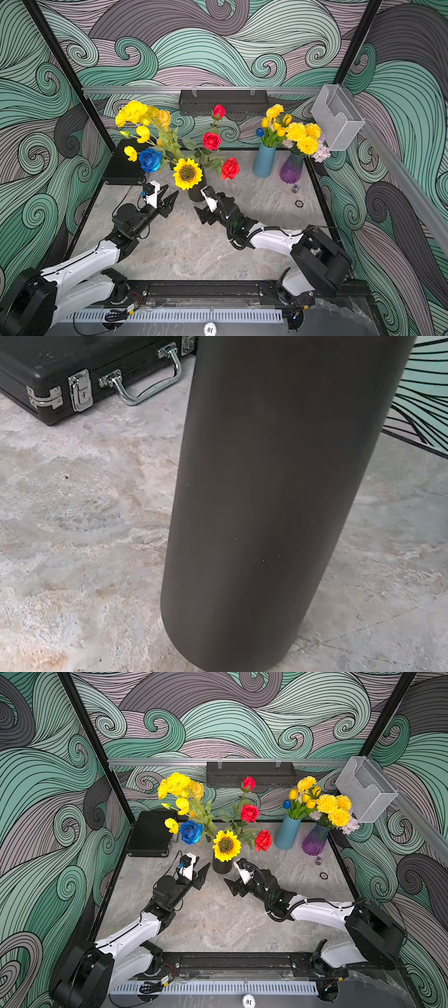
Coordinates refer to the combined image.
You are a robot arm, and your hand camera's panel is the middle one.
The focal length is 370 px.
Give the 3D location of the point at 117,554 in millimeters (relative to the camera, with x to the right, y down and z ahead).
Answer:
(-94, 42, 314)

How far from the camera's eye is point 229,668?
0.782 feet

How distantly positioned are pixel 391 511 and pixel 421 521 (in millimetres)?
27

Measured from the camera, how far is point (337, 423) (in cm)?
14.3

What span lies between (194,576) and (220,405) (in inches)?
3.65

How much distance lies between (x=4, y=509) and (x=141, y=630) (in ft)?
0.594

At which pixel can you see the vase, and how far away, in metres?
[286, 475], 0.153 metres

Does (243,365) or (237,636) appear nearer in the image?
(243,365)

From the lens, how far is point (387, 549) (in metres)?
0.374

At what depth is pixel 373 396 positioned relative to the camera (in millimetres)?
142

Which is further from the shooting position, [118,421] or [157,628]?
[118,421]

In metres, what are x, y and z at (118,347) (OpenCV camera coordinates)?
(-0.137, -0.185, 0.469)

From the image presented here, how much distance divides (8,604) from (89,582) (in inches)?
2.52

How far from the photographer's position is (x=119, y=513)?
0.348 metres

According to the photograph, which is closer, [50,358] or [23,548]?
[23,548]

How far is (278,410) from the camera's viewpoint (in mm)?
139

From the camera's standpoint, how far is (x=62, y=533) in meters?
0.318

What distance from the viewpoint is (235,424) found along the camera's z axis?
14.9 centimetres
